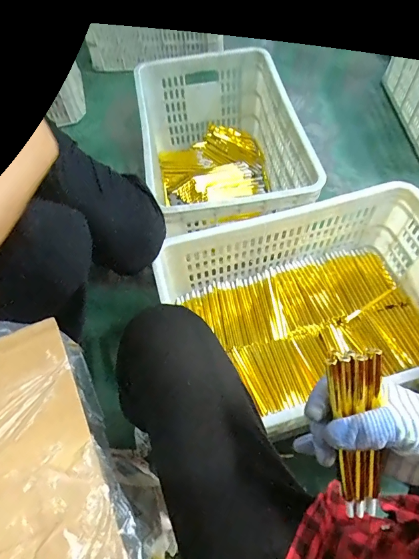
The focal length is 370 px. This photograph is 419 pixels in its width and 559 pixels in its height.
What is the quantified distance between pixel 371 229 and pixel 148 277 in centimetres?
51.2

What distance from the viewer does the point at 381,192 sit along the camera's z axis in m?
0.718

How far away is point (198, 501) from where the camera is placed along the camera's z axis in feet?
1.251

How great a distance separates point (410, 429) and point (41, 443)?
0.356 meters

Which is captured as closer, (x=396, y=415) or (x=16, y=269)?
(x=396, y=415)

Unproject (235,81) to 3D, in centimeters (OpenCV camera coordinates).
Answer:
(7.6, -57.1, 107.9)

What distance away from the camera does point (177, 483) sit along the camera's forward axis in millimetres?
390

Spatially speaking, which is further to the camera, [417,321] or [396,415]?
[417,321]

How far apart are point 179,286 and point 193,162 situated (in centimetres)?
46.7

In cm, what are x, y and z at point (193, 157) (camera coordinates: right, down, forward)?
(-4.9, -36.5, 111.3)

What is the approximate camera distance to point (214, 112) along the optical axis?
1.076m

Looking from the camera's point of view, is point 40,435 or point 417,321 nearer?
point 40,435

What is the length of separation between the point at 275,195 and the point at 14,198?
0.462 metres

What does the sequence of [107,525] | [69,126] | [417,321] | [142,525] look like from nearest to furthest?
[107,525]
[142,525]
[417,321]
[69,126]

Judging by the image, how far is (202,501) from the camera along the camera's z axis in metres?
0.379

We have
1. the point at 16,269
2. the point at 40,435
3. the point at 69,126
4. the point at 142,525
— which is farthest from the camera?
the point at 69,126

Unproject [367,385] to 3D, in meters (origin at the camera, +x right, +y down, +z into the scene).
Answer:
(0.134, 0.089, 0.315)

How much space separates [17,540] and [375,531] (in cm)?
34.8

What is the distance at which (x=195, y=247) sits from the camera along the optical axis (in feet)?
2.268

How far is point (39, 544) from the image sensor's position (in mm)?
354

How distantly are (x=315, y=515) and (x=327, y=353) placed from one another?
1.302ft

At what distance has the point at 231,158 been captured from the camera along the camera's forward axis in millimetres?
1071

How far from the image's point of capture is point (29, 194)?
41.1 centimetres
